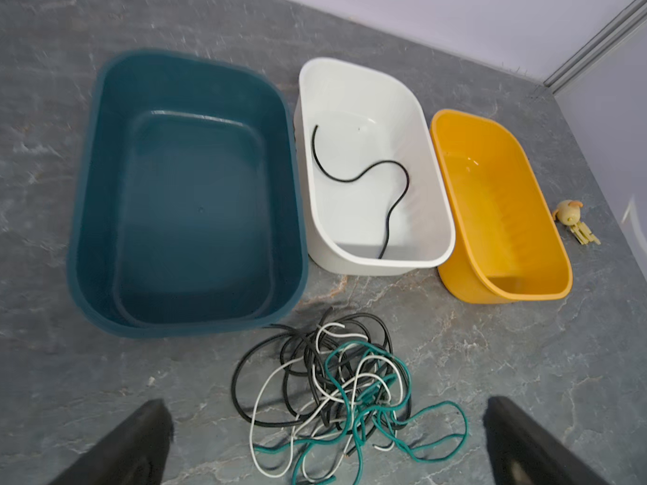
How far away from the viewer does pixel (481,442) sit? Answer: 33.4 cm
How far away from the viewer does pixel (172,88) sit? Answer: 31.8 cm
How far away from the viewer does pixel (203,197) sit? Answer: 31.9 cm
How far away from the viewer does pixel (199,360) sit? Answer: 26.7 cm
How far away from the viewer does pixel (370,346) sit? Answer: 28.1 cm
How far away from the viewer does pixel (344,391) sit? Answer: 25.7 cm
